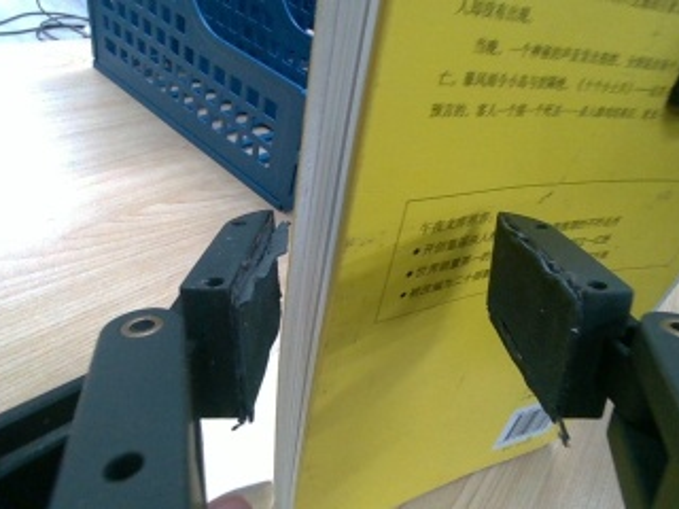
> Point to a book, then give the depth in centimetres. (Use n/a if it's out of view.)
(501, 160), 10.1 cm
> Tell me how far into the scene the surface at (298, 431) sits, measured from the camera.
Approximately 13.1 cm
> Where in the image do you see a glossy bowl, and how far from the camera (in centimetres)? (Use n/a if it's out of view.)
n/a
